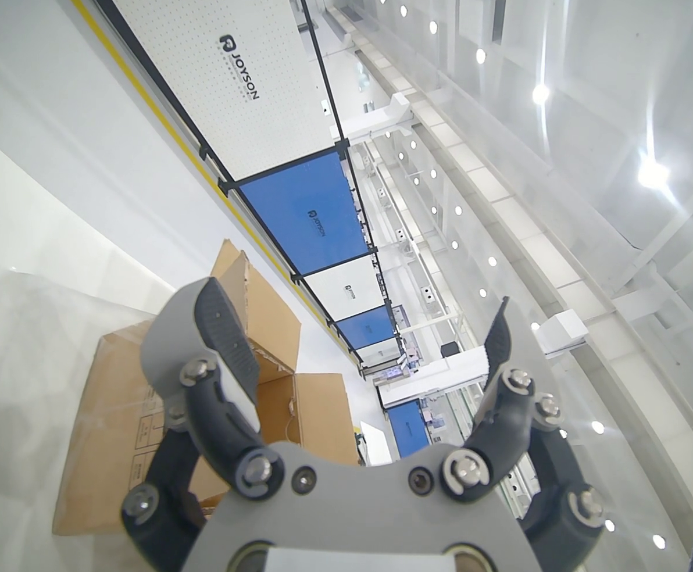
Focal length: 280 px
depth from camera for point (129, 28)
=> From where the picture was taken, point (129, 28) is about 5.2 feet away.
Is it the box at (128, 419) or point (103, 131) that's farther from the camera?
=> Comparing how far the box at (128, 419) and point (103, 131) are from the camera, the farther is point (103, 131).
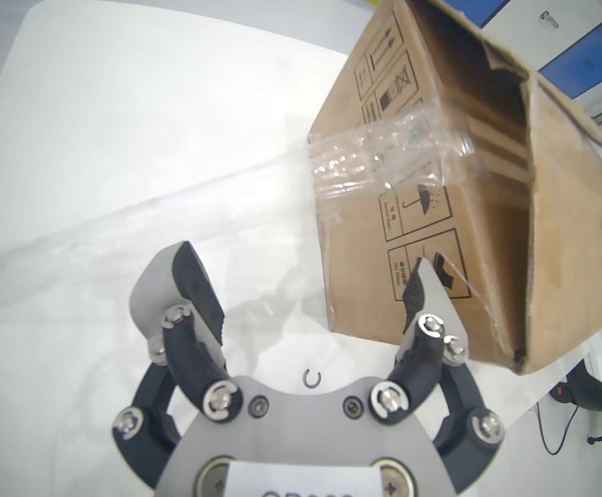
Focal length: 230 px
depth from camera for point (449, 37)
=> From where the picture was taken, point (449, 37) is about 0.4 feet away.
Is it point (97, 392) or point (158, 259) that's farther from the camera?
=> Comparing how far point (97, 392) and point (158, 259) are from the camera, the farther is point (97, 392).
